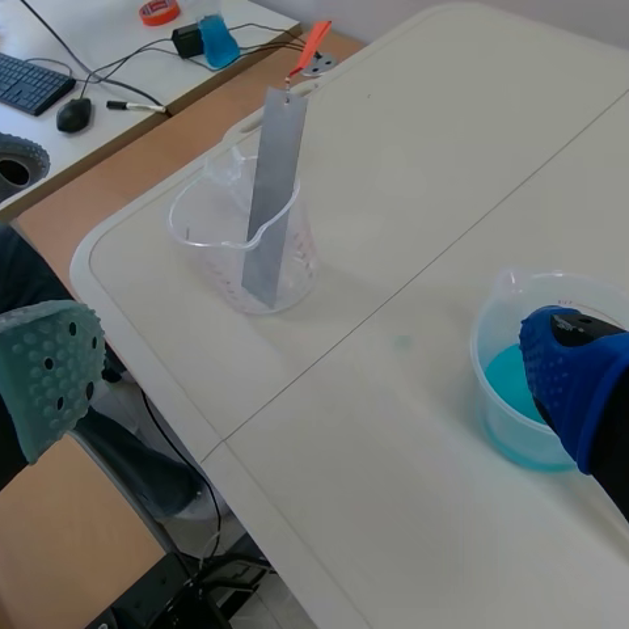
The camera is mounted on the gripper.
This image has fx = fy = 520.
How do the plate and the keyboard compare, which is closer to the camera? The plate
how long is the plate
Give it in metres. Approximately 0.142 meters
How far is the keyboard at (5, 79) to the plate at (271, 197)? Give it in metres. Approximately 1.121 meters
